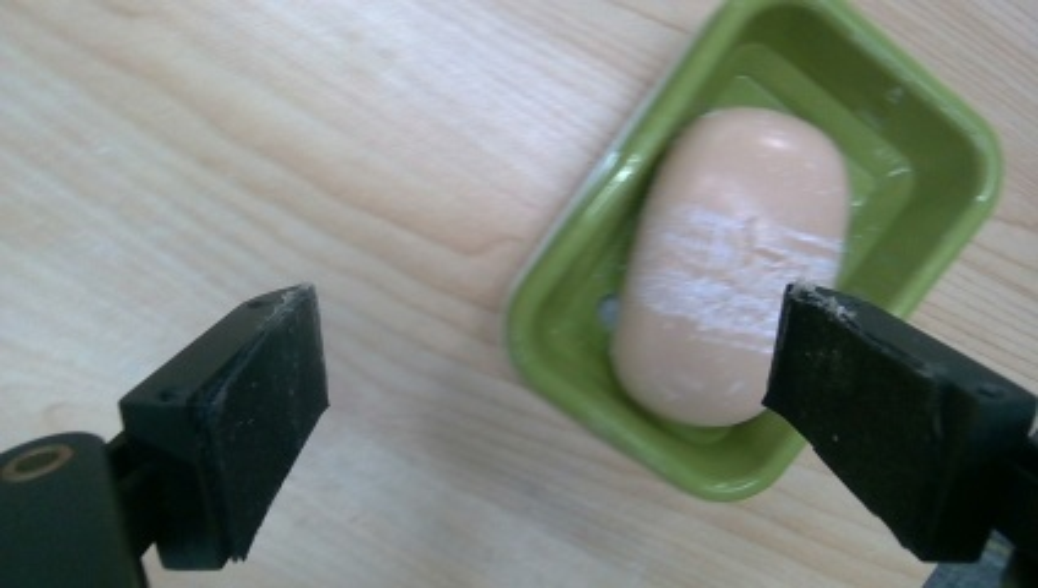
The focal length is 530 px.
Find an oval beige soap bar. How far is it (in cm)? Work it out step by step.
Position in the image: (747, 204)
Opposite edges: (691, 422), (774, 112)
Size in pixels = sqrt((774 - 691)^2 + (422 - 112)^2) = 321 px
Physical size: about 8.8 cm
Depth = focal length * physical size / size in pixels = 530 * 8.8 / 321 = 14.5 cm
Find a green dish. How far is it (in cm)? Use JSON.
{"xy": [787, 55], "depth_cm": 15.8}
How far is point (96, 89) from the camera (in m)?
0.166
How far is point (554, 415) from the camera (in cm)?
18.1
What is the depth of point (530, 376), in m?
0.140
